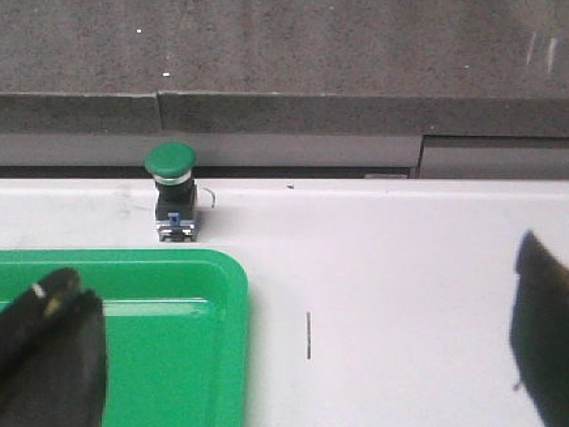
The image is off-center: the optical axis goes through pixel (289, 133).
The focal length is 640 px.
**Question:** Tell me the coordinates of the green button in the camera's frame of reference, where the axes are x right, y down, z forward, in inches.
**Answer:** (-3.6, 0.8, 19.2)

